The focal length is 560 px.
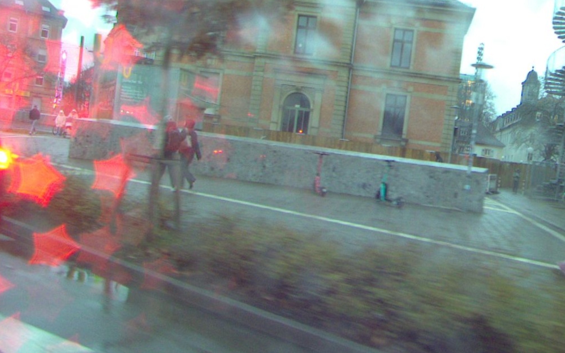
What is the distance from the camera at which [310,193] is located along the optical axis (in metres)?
17.0

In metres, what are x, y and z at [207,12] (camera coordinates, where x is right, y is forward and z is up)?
(-0.89, 7.04, 1.94)

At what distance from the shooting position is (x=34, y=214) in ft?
29.1

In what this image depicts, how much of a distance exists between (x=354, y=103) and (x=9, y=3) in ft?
79.9

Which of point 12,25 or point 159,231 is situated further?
point 12,25

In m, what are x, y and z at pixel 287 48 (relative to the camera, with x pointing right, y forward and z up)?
(0.40, 35.35, 7.76)

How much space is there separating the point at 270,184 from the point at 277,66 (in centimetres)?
1882

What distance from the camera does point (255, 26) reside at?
772cm

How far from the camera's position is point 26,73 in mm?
13939

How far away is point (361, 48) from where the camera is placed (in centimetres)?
3526

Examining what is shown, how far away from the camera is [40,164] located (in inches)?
441

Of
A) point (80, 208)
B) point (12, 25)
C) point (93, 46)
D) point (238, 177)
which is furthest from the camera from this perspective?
point (93, 46)

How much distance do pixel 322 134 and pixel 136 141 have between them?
663 inches

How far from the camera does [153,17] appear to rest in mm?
7414

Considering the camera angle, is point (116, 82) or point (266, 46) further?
point (266, 46)

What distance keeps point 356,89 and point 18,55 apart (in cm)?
2420

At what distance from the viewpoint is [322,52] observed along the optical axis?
35.1m

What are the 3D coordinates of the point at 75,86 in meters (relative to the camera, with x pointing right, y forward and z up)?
(-4.84, 14.32, 2.09)

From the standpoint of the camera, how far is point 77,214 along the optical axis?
8.43 meters

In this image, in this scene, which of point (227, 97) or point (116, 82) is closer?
point (116, 82)

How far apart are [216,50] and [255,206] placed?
4952 millimetres

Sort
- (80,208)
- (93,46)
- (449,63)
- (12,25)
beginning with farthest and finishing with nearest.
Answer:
(449,63) > (93,46) > (12,25) > (80,208)

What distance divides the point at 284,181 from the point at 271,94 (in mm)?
18537
